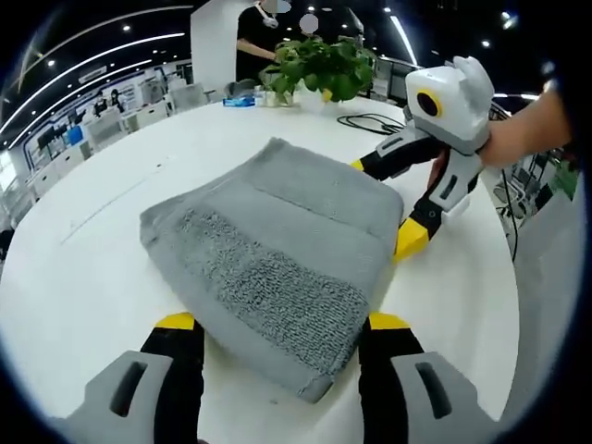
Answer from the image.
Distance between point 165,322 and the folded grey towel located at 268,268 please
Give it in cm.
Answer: 7 cm.
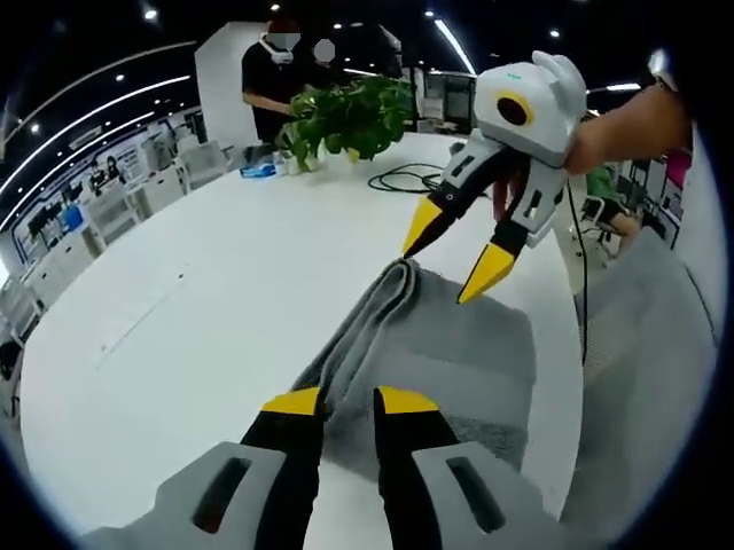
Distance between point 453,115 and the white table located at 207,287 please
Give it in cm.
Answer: 680 cm.
